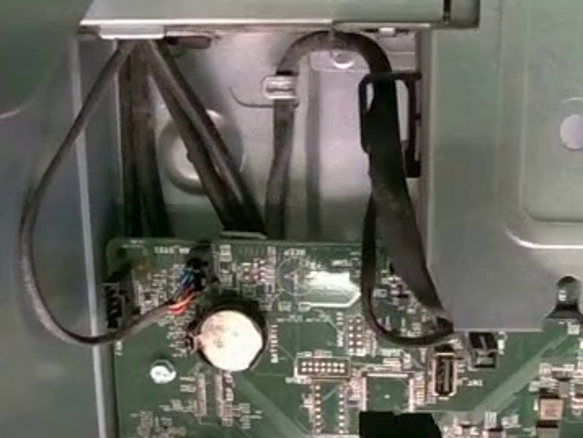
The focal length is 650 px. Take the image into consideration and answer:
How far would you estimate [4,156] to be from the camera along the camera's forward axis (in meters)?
0.158

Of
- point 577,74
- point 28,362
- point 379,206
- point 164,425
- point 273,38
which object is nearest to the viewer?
point 577,74

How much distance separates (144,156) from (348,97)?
0.226 ft

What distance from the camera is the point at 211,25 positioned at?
0.109 m

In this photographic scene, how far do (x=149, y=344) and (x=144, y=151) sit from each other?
6.2 cm

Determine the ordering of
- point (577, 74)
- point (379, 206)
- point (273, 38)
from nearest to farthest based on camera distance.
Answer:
point (577, 74), point (379, 206), point (273, 38)

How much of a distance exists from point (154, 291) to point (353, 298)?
0.063 metres

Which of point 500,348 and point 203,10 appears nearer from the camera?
point 203,10

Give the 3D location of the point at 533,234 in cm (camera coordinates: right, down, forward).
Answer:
(4.1, 0.3, 10.7)

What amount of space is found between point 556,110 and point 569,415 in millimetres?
136

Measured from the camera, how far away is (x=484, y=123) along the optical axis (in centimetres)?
10.3

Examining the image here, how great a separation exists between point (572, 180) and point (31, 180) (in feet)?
0.429

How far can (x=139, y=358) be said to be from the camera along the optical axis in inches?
8.56

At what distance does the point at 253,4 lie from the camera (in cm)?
10.5

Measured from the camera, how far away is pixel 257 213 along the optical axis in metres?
0.213

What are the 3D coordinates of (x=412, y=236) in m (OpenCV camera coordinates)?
(0.022, 0.003, 0.116)

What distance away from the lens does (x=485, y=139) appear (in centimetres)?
10.4

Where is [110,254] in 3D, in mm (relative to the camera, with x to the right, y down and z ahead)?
(-56, 10, 208)

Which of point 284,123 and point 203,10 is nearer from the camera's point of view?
point 203,10

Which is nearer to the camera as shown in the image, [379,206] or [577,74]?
[577,74]

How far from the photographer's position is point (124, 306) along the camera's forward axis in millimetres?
206

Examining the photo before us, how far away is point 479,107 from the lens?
0.337 feet

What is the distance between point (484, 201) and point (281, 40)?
0.361 ft
